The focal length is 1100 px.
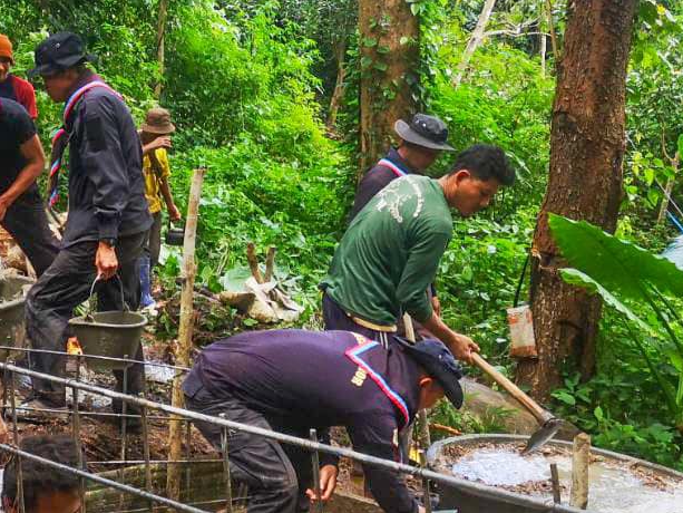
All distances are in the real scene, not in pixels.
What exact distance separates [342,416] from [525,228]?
7.09 metres

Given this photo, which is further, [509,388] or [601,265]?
[601,265]

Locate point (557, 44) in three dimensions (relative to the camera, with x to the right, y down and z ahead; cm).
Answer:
(139, -138, 746)

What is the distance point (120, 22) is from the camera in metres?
13.4

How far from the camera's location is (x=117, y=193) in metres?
5.31

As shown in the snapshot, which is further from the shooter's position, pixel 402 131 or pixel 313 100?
pixel 313 100

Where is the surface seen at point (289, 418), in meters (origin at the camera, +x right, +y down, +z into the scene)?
(-0.21, 0.63, 4.25)

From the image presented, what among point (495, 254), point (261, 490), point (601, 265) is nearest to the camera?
point (261, 490)

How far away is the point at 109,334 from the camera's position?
562cm

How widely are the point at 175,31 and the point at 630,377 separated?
29.0 feet

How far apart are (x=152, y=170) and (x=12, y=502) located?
19.7 ft

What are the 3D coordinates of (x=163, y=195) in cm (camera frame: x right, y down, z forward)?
(-146, -50, 887)

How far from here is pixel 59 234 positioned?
302 inches

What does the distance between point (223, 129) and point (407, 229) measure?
1013 centimetres

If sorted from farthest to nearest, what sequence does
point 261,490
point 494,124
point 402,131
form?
1. point 494,124
2. point 402,131
3. point 261,490

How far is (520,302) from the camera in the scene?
840 centimetres

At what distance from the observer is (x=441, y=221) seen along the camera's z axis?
455 cm

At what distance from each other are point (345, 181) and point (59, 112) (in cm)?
323

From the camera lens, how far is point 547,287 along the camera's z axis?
7236mm

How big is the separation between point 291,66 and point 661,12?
8.31 metres

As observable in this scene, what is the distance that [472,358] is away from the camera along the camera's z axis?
5.24 meters

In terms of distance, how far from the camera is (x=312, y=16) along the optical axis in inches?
751

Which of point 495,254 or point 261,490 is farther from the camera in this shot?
point 495,254
